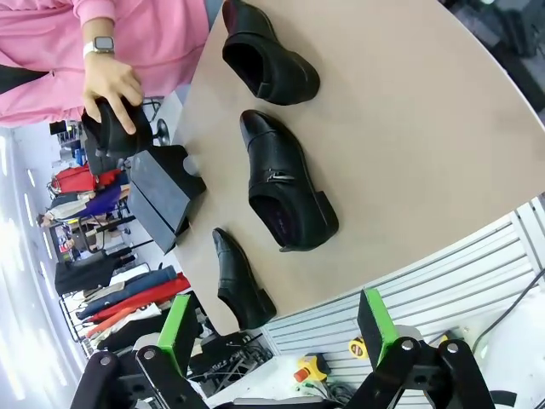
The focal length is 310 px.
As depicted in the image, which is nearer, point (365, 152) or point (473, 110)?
point (473, 110)

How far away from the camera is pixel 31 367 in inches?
110.40

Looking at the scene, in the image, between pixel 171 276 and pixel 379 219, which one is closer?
pixel 379 219

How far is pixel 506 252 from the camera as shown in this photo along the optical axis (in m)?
0.40

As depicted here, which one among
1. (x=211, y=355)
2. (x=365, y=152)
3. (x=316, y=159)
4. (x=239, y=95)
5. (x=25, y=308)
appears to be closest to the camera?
(x=365, y=152)

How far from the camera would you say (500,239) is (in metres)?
0.40

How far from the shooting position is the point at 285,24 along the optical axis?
1.437 feet

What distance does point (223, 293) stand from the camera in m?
0.73

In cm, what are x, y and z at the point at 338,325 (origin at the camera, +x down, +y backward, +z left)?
(31.4, -79.4, -18.4)

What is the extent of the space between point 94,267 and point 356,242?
6.306ft

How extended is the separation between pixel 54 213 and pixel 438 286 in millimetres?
4753

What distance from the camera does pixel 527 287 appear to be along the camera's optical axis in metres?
0.37

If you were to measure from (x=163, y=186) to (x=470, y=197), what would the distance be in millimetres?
752

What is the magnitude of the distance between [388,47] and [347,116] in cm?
11.9

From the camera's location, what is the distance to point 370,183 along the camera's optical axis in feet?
1.40

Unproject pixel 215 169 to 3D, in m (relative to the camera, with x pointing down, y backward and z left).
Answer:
(-0.102, -0.746, 0.135)

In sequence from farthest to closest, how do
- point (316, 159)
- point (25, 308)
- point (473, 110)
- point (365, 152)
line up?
point (25, 308) > point (316, 159) > point (365, 152) > point (473, 110)

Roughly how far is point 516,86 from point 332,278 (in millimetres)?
433

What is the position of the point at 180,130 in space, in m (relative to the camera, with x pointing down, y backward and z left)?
(-0.227, -0.834, 0.255)

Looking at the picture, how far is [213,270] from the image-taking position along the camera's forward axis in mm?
961

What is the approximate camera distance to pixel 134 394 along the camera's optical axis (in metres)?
0.08

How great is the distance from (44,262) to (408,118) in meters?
5.69

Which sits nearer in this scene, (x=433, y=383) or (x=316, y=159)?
(x=433, y=383)
